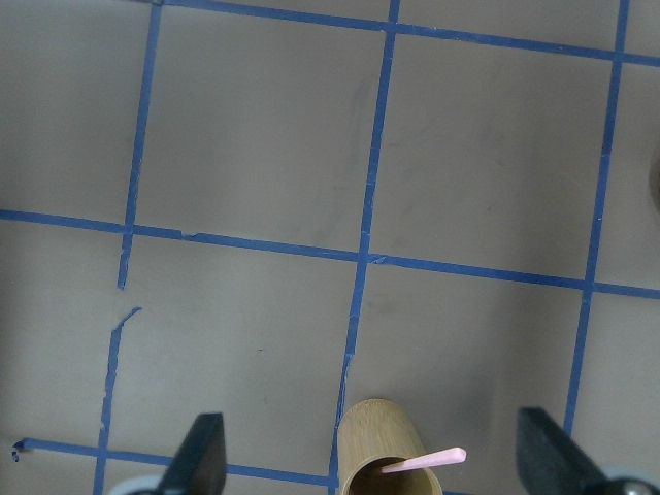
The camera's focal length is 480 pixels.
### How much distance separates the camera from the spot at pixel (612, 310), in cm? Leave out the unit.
50.0

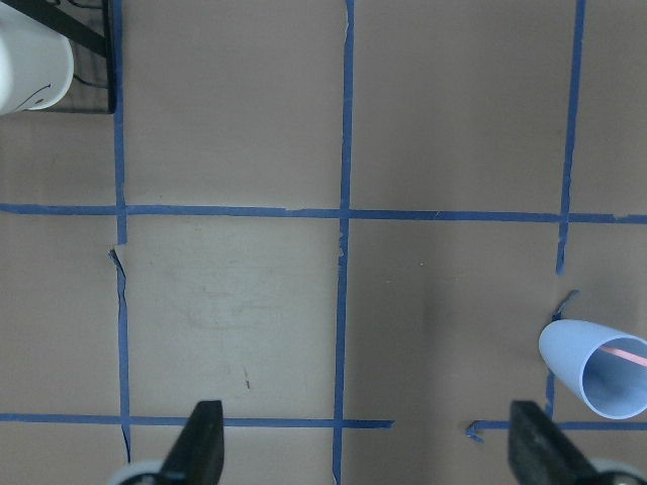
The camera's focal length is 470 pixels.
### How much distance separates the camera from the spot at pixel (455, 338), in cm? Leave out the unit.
52.7

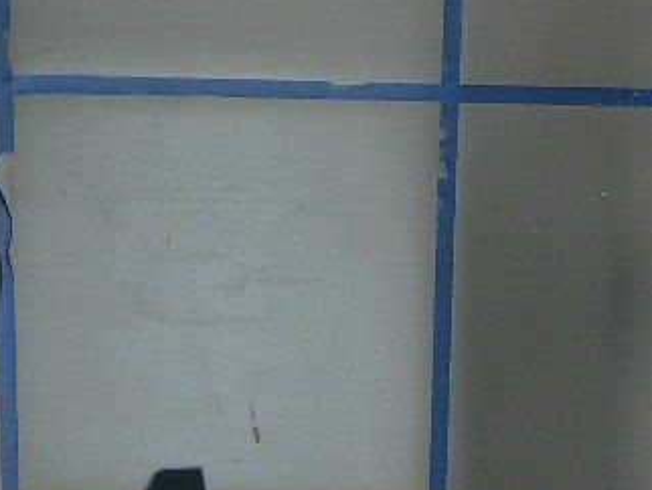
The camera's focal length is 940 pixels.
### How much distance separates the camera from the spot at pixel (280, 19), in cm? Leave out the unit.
50.0

